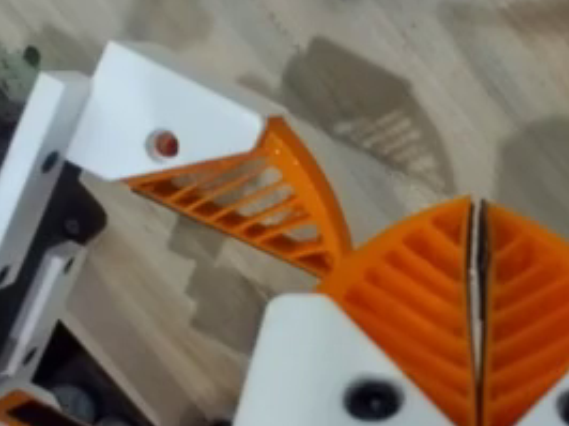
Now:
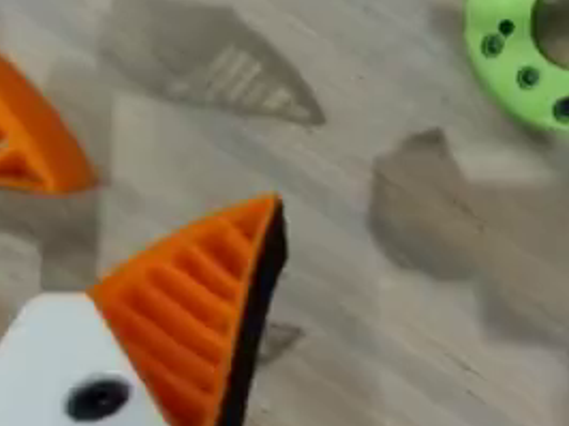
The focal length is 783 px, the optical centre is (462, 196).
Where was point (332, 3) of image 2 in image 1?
[494, 107]
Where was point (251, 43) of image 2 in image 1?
[416, 114]
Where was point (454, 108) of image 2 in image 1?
[567, 224]
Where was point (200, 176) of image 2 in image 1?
hidden
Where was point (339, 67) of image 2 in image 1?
[481, 157]
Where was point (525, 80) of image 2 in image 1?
out of view
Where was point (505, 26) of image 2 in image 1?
out of view
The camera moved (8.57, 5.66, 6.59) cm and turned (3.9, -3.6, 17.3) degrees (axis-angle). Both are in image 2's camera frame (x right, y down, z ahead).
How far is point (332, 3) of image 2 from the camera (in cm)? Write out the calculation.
Match in image 1: (494, 107)
Lens distortion: small
Without the rotation = (494, 107) rotated by (-3.9, 3.6, -17.3) degrees = (522, 147)
Disparity in x = 522 - 332 = 190 px
Pixels from centre = 522 - 462 = 60 px
Depth = (focal length × move right - pixels from centre × move ahead) / disparity = (783 × 8.57 - 60 × 6.59) / 190 = (6710.31 - 395.4) / 190 = 6314.91 / 190 = 33.2 cm
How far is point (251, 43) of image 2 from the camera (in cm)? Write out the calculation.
Match in image 1: (416, 114)
Lens distortion: small
Without the rotation = (416, 114) rotated by (-3.9, 3.6, -17.3) degrees = (450, 177)
Disparity in x = 450 - 251 = 199 px
Pixels from centre = 450 - 462 = -12 px
Depth = (focal length × move right - pixels from centre × move ahead) / disparity = (783 × 8.57 - (-12) × 6.59) / 199 = (6710.31 - (-79.08)) / 199 = 6789.39 / 199 = 34.1 cm
